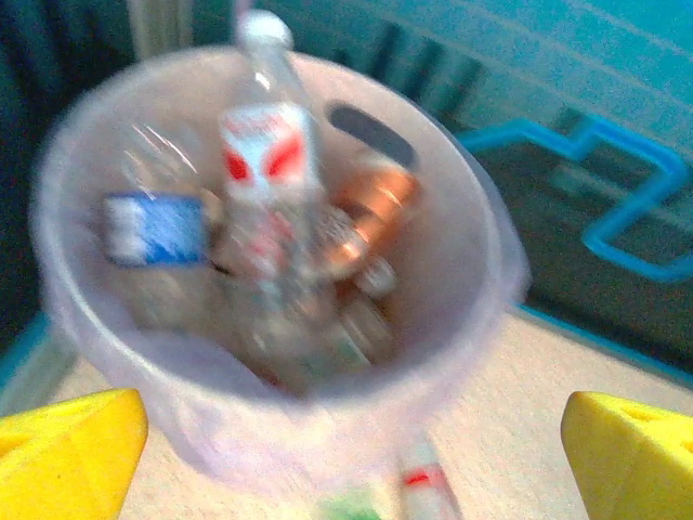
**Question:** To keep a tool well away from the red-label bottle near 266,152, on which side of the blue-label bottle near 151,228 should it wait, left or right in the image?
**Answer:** Left.

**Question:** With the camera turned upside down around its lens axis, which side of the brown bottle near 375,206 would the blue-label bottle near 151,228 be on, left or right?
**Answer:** Right.

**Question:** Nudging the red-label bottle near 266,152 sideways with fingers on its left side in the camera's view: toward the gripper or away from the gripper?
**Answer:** Toward the gripper.

